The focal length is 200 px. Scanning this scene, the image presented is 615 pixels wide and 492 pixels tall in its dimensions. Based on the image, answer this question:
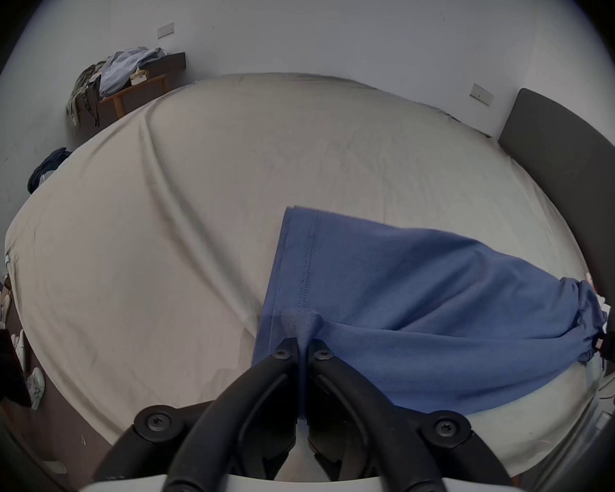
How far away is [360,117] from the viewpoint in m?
0.418

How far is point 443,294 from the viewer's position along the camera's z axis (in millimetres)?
142

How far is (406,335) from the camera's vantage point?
115 millimetres

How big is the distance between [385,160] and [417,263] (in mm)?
194

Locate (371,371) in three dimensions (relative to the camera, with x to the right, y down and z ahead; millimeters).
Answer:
(39, 76, 105)

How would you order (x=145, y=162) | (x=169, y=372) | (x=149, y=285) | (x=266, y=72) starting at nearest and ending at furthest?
1. (x=169, y=372)
2. (x=149, y=285)
3. (x=145, y=162)
4. (x=266, y=72)

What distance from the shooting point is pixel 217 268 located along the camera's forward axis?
0.145m

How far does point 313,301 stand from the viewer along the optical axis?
13.2 cm

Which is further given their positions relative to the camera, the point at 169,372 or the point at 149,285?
the point at 149,285

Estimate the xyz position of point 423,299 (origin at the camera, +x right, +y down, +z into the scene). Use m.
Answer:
(0.089, 0.040, 0.136)

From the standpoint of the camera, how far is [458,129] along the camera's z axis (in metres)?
0.662

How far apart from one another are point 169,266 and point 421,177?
333 mm

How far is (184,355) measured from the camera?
0.103m

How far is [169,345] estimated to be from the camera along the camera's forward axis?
0.105 m

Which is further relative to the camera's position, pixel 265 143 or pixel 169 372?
pixel 265 143

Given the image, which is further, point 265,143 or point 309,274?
point 265,143

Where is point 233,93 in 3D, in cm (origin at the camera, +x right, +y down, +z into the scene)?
(-24.5, -50.9, 52.7)

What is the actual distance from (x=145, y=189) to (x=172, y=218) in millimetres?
85

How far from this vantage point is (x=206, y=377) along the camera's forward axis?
0.098 meters

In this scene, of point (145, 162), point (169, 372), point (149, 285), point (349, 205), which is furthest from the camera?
point (145, 162)

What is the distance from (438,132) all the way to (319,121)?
426mm

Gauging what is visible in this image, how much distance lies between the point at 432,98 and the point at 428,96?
0.106 feet

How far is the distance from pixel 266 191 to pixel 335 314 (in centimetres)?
14.1
